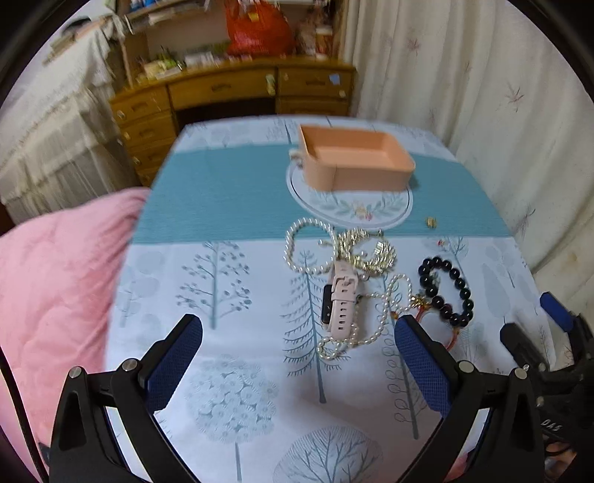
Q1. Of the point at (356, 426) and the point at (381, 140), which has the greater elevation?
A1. the point at (381, 140)

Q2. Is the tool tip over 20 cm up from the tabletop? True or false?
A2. false

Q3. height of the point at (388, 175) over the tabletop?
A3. 3.5 cm

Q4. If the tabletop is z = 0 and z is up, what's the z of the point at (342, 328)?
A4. 4.0 cm

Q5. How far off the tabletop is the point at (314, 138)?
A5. 2.3 cm

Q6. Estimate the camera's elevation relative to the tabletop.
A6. 21.8 cm

